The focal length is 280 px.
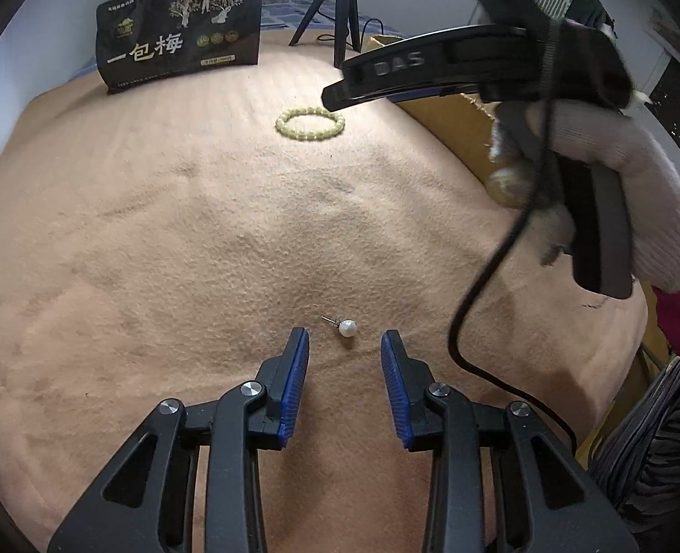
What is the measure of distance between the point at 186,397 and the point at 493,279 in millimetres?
206

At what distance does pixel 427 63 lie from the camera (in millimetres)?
78

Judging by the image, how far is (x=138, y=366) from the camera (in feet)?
0.36

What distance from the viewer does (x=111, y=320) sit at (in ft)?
0.38

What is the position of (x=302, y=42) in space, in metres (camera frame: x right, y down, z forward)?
(-0.069, -0.414, 0.358)

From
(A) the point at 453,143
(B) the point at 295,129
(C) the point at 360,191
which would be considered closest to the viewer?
(C) the point at 360,191

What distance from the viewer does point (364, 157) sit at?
208 millimetres

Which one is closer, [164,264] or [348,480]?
[348,480]

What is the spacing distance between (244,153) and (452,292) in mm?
179

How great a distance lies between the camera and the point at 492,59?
6.4 centimetres

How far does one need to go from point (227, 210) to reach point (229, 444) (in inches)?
5.53

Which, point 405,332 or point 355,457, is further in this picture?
point 405,332

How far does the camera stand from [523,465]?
0.04 meters

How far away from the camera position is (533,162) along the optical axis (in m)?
0.10

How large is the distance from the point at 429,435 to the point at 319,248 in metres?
0.12

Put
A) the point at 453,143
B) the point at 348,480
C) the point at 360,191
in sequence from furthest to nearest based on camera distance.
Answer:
1. the point at 453,143
2. the point at 360,191
3. the point at 348,480

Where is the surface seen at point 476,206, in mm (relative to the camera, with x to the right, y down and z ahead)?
(117, -59, 210)

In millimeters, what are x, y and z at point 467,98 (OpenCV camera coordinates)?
(111, -154, 185)

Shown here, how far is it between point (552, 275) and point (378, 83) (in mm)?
219

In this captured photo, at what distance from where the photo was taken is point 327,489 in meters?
0.10

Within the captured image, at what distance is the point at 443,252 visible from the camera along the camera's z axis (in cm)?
17.9

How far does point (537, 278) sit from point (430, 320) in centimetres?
12.1

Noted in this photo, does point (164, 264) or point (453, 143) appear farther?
point (453, 143)
